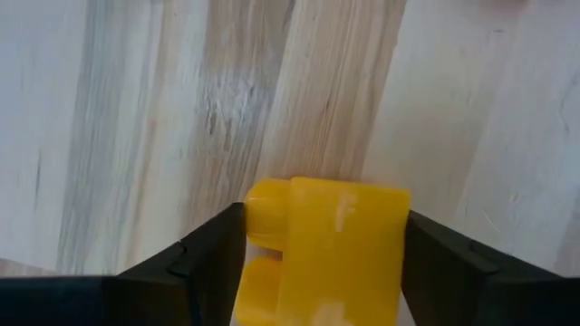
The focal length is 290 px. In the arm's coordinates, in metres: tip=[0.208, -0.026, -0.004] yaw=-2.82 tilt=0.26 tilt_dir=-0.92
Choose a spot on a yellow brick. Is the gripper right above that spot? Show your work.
Yellow brick: at (340, 244)
Where the gripper would land: (319, 216)
Gap right in the picture ≈ 0.007 m
Gap up in the picture ≈ -0.002 m
Picture right, in the arm's axes = (cos(yaw), sin(yaw)) = (cos(-2.82), sin(-2.82)) = (-0.949, -0.316)
Picture up, in the arm's axes = (-sin(yaw), cos(yaw)) = (0.316, -0.949)
Move = gap right * picture right + gap up * picture up = 0.007 * (-0.949, -0.316) + (-0.002) * (0.316, -0.949) = (-0.007, 0.000) m
New position = tip + move = (0.208, -0.026) + (-0.007, 0.000) = (0.201, -0.026) m
Distance to move = sqrt((-0.007)^2 + 0.000^2) = 0.007 m
Lined up (within 0.02 m)? 0.007 < 0.02, so yes
